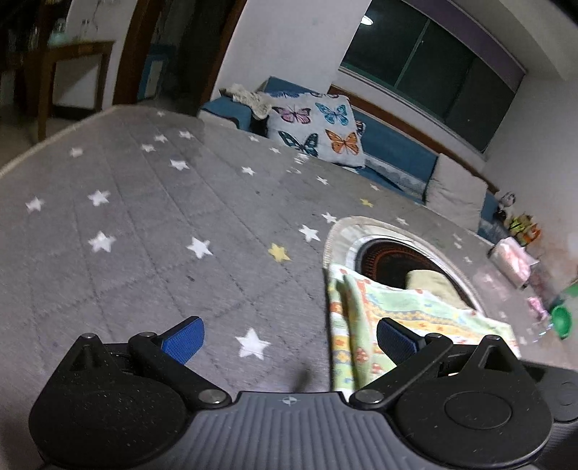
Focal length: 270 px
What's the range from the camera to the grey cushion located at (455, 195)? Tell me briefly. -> 177.4cm, roughly.
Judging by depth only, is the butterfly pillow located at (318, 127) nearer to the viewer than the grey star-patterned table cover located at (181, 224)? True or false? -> False
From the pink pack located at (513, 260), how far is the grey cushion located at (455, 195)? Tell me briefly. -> Close to 152.4cm.
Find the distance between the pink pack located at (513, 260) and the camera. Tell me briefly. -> Close to 50.9cm.
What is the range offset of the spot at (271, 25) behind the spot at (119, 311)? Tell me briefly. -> Roughly 117.5cm farther from the camera.
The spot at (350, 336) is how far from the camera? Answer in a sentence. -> It's roughly 20.7cm from the lens.
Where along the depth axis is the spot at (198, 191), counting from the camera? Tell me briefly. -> 29.2cm, roughly.
